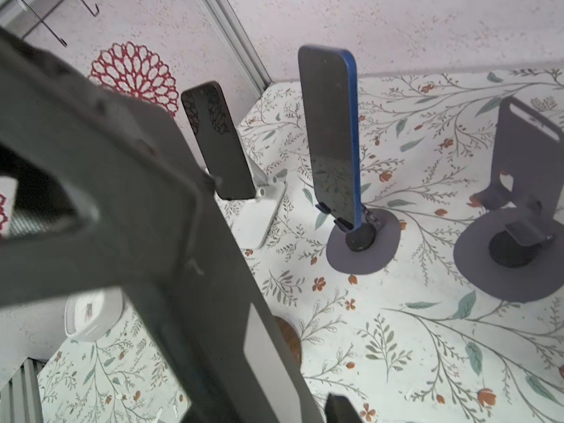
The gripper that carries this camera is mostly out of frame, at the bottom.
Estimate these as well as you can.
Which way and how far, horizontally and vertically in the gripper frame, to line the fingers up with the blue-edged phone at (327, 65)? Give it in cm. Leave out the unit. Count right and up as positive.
[+4.0, +8.2]

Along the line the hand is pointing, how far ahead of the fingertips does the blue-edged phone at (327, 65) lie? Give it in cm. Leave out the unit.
20.2

